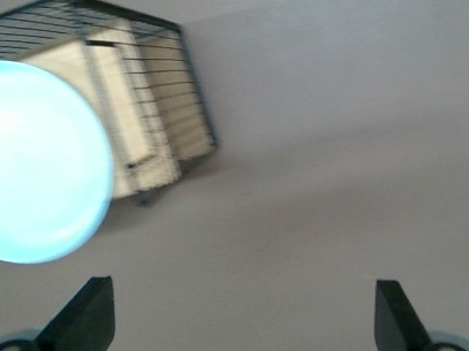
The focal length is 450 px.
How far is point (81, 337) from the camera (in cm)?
12.5
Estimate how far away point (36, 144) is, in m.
0.39
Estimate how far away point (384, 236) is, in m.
0.56
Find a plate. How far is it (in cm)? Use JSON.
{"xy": [16, 161], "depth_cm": 38.9}
